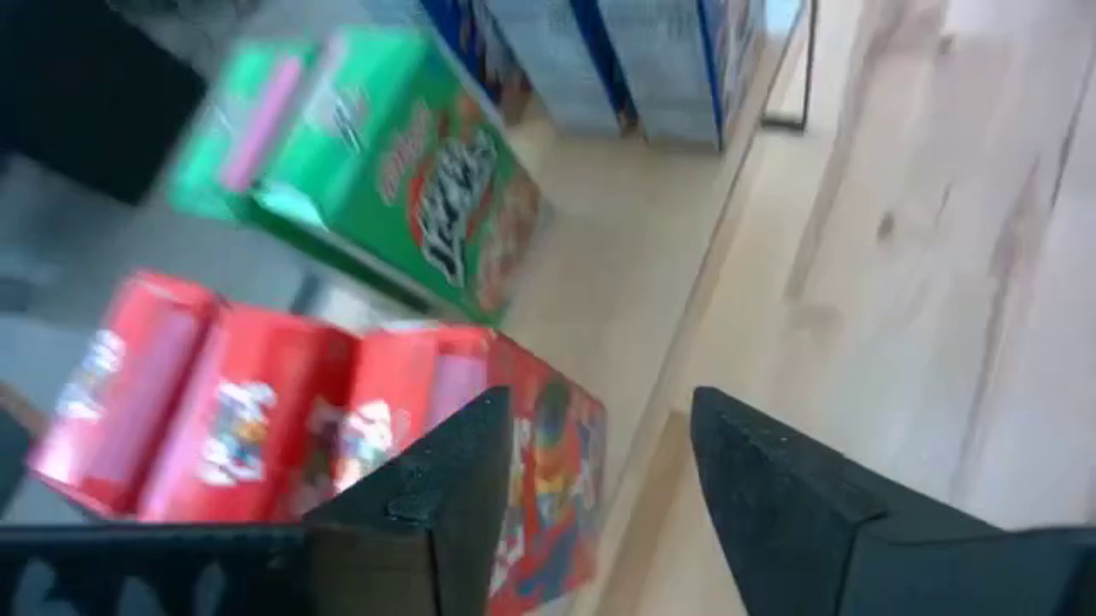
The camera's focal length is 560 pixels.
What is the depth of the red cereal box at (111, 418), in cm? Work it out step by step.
True size ≈ 7.2 cm
Edge pixels: (73, 499), (179, 280)
Apparent size = √((179 − 73)² + (499 − 280)²) = 243 px
Depth = focal length × true size / apparent size = 560 × 7.2 / 243 = 16.6 cm
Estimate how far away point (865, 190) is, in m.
0.378
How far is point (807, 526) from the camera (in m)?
0.067
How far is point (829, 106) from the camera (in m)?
0.406
